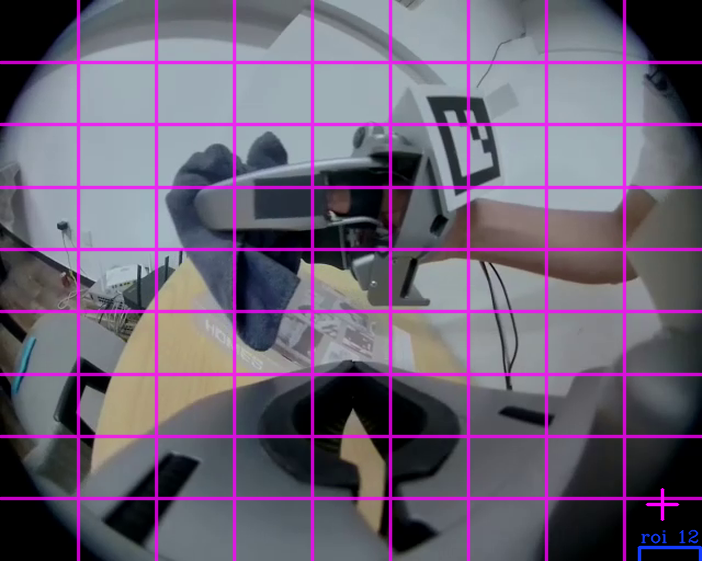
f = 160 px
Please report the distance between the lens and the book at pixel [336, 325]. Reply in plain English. Judging by eye, the book at pixel [336, 325] is 213 millimeters from the camera.
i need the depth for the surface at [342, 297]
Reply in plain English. The surface at [342, 297] lies at roughly 278 millimeters from the camera.
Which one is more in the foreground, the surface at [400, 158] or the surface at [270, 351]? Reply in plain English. In this photo, of the surface at [400, 158] and the surface at [270, 351], the one closer to the camera is the surface at [400, 158].
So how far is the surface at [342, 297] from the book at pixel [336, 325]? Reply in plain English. The direct distance between the surface at [342, 297] and the book at pixel [336, 325] works out to 72 millimeters.
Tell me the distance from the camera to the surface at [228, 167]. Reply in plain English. The surface at [228, 167] has a depth from the camera of 87 millimeters.
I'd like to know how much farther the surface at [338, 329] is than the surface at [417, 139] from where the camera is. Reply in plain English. Measured from the camera, the surface at [338, 329] sits behind the surface at [417, 139] by 128 millimeters.
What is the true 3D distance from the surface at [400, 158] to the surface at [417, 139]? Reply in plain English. Going straight from the surface at [400, 158] to the surface at [417, 139] covers 23 millimeters.
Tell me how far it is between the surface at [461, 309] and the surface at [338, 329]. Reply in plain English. A straight line from the surface at [461, 309] to the surface at [338, 329] would be 413 millimeters long.
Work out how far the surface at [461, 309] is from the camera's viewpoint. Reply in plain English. In this image, the depth of the surface at [461, 309] is roughly 436 millimeters.
